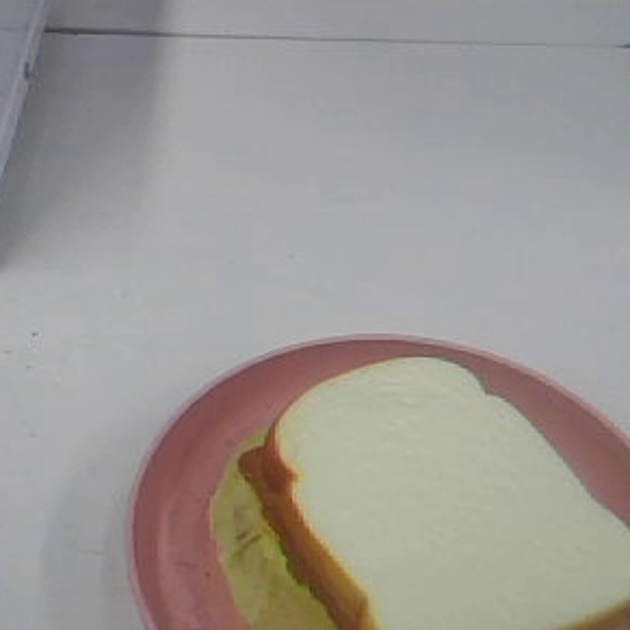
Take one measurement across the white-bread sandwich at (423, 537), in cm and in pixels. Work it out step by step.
Physical span ≈ 10.4 cm
Endpoints: (323, 602), (555, 454)
Span in pixels = √((555 - 323)² + (602 - 454)²) = 275 px
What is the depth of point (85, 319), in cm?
51.9
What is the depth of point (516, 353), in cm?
50.8
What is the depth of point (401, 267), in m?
0.549
